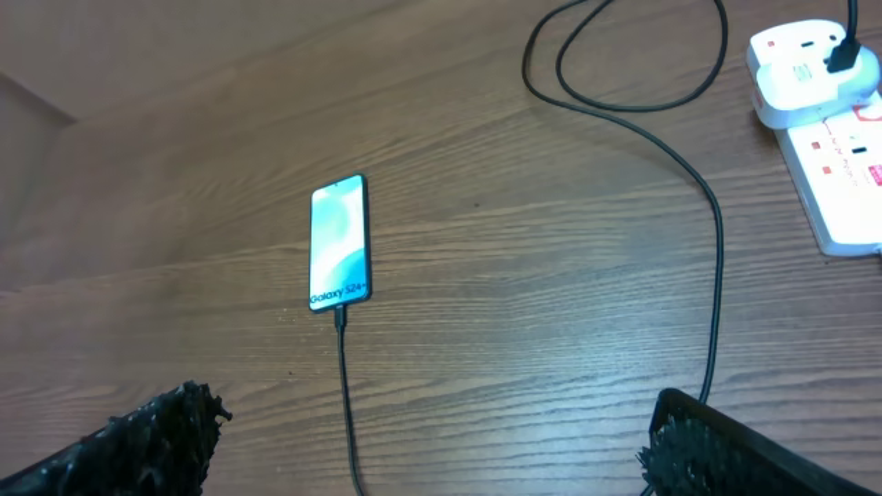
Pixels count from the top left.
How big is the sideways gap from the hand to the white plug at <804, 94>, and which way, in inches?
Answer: right: 10.5 in
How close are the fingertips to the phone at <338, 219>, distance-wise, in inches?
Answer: 17.3 in
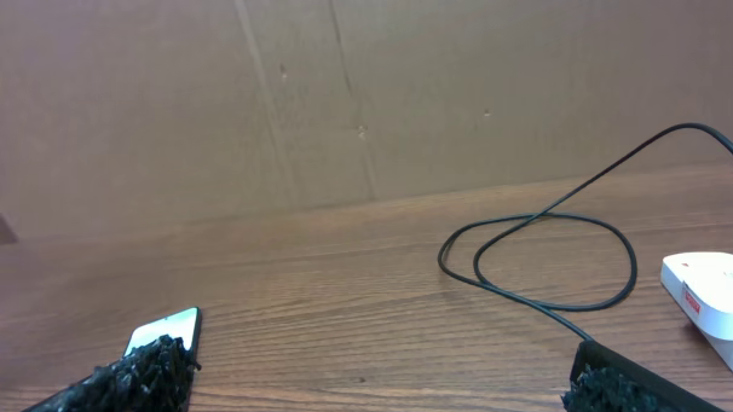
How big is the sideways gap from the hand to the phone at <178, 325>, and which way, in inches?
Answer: left: 9.0 in
